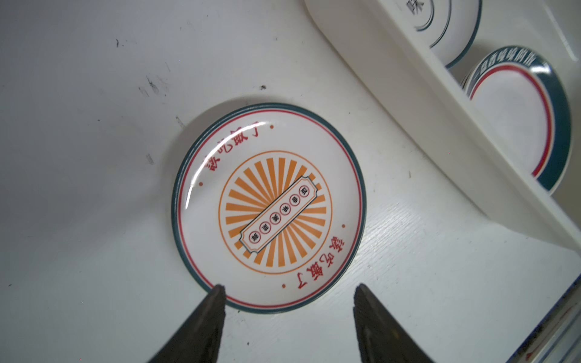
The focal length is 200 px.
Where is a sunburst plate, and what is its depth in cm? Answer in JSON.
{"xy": [268, 209], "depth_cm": 20.3}
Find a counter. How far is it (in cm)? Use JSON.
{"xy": [94, 125], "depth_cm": 16.9}
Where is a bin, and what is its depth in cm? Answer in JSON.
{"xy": [440, 125], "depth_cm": 18.0}
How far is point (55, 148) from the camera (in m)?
0.163
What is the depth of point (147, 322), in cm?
17.7
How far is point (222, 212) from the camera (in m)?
0.193
